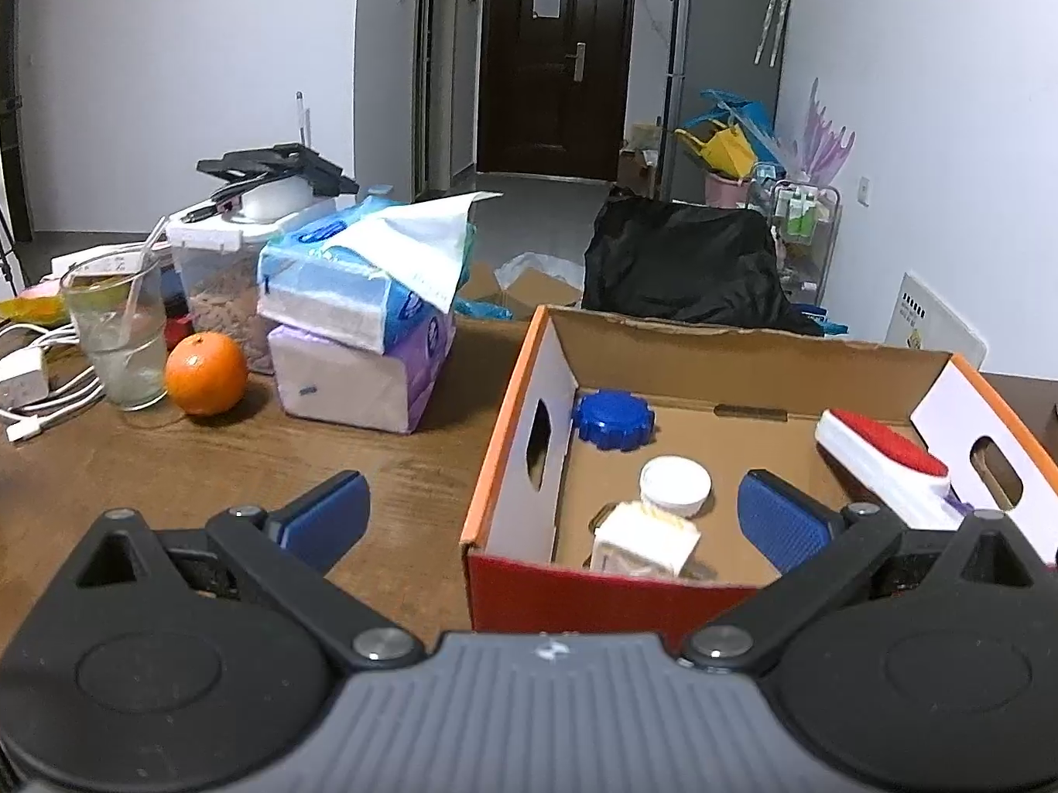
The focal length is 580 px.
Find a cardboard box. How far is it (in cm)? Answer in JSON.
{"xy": [741, 401], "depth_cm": 40.9}
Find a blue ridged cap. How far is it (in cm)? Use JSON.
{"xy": [611, 418], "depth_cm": 36.6}
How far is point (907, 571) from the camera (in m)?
0.08
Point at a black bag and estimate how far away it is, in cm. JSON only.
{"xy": [659, 261], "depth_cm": 143.4}
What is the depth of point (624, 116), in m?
4.29
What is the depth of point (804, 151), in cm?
214.1
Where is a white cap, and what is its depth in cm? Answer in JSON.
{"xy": [676, 485], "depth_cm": 31.4}
